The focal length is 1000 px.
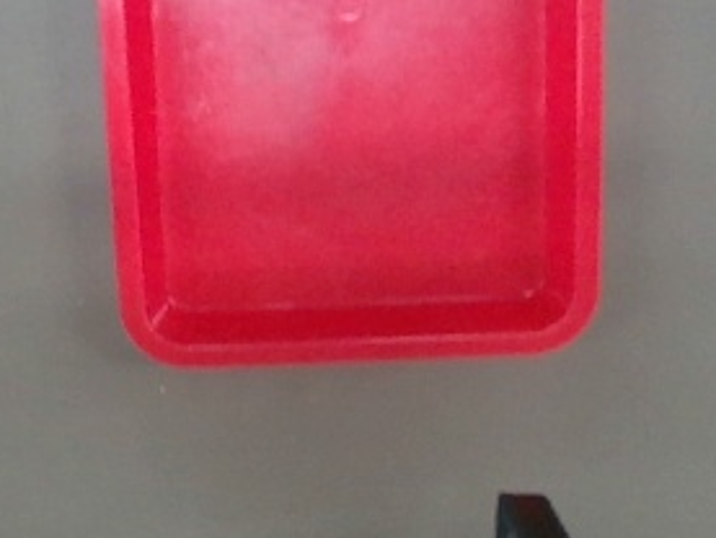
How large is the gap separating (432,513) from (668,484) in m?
0.143

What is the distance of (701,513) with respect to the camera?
0.646 m

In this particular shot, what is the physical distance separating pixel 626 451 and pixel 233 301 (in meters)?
0.253

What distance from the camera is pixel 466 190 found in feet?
1.889

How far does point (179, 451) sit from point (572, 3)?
1.127 ft

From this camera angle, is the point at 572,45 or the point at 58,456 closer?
the point at 572,45

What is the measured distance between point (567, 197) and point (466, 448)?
167mm

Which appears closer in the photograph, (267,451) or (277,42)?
(277,42)

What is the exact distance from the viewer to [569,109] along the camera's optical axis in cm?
54.5

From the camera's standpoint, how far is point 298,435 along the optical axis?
0.613 m

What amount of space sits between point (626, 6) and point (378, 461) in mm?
302

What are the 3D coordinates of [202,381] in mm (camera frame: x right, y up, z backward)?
(-93, -65, -599)

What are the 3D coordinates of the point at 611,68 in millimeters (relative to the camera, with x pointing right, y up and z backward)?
(141, 113, -564)

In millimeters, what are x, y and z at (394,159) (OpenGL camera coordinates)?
(20, 63, -568)

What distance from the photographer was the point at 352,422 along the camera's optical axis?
614 millimetres

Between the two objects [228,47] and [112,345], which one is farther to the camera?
[112,345]

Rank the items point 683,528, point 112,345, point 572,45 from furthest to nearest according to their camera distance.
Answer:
point 683,528 → point 112,345 → point 572,45

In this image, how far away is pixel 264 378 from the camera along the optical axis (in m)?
0.602

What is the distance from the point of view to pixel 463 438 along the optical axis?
2.038ft

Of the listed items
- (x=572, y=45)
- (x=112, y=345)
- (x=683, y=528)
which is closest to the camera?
(x=572, y=45)

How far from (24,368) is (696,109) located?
0.416 meters

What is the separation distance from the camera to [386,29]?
0.547m

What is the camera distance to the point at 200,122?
0.553 m
